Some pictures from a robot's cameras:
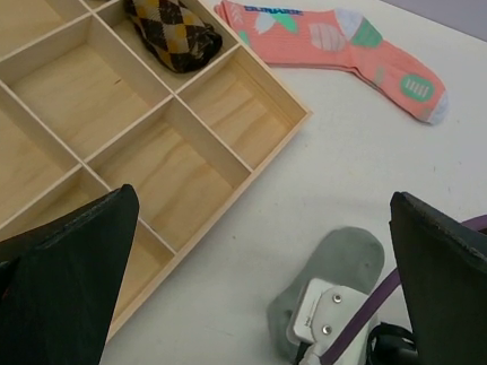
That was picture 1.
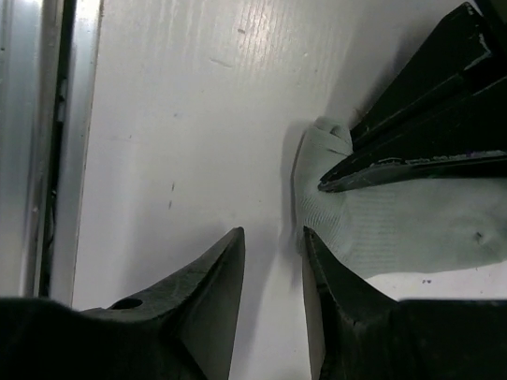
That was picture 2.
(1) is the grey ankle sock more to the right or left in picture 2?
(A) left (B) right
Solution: B
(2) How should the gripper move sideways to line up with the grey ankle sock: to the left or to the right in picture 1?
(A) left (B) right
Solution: B
